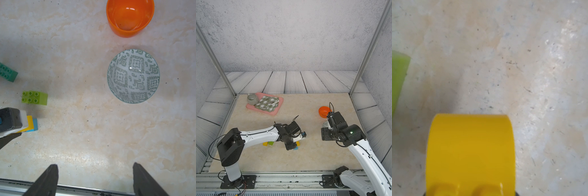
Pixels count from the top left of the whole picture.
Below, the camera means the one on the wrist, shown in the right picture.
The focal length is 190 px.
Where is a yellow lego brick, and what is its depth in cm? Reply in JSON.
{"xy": [470, 149], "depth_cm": 6.5}
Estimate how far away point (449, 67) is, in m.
0.119
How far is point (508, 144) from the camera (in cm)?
6.7
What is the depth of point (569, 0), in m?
0.114
